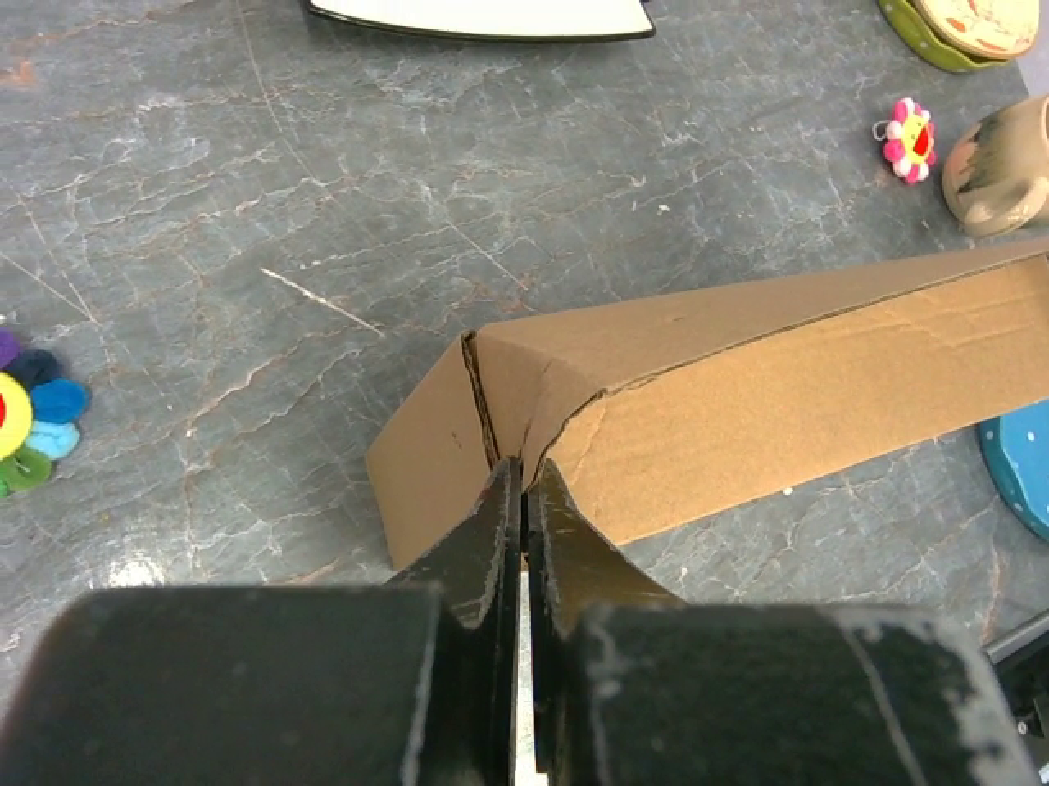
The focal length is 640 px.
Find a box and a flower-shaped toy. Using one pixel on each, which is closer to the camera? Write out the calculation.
Box: pixel (679, 408), depth ~ 20.2 cm
Flower-shaped toy: pixel (908, 138), depth ~ 51.9 cm
Compare the depths: 20.2 < 51.9
Answer: box
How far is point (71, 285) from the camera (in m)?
0.284
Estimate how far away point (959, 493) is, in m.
0.486
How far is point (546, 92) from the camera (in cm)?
40.9
